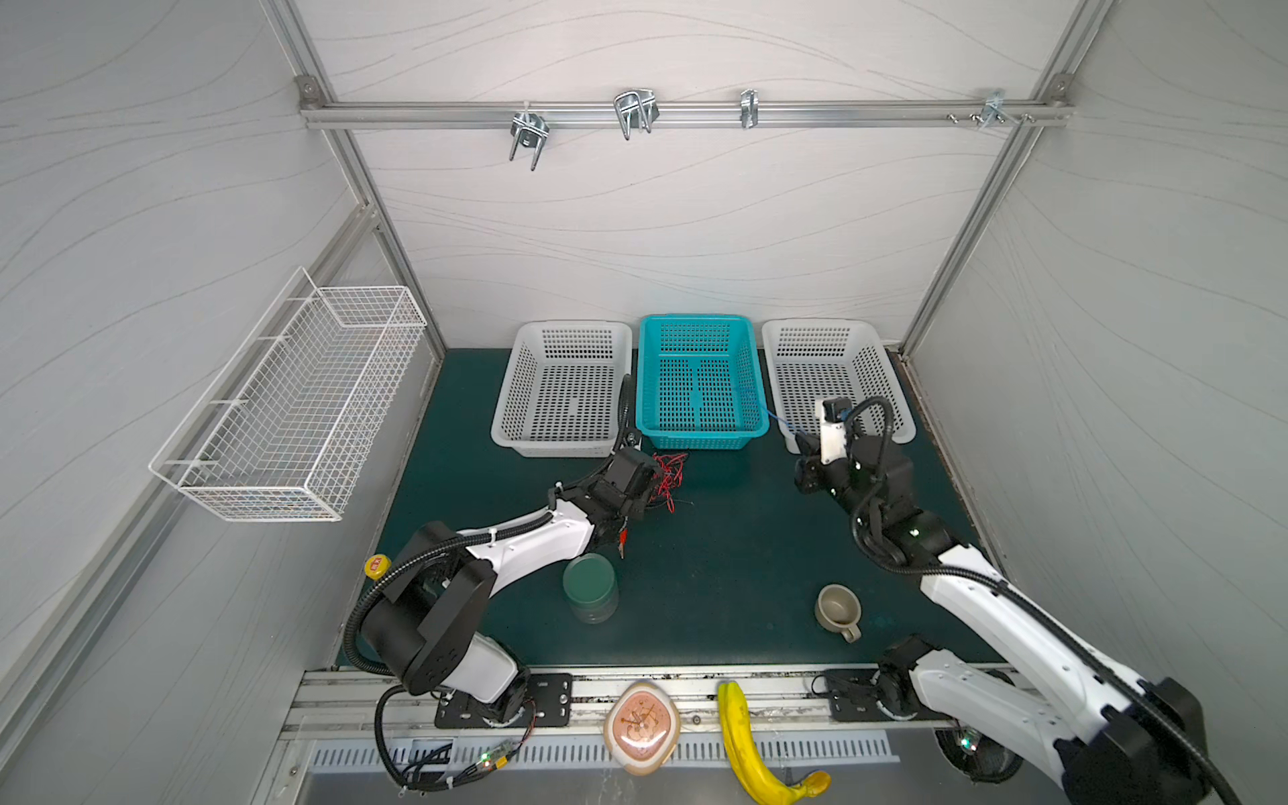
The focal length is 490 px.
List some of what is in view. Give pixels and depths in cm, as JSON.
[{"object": "yellow banana", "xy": [736, 729], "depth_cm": 67.9}, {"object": "green cylindrical container", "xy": [591, 592], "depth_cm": 75.2}, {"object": "pink round toy dish", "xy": [643, 728], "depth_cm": 70.4}, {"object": "beige ceramic mug", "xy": [838, 607], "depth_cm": 84.1}]
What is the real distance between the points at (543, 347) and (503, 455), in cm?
29.4
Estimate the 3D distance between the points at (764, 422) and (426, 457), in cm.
71.6
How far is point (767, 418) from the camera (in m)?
0.99
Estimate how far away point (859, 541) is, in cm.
60.0
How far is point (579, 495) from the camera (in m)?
0.67
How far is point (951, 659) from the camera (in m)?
0.63
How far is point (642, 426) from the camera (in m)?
0.97
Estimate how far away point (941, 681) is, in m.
0.61
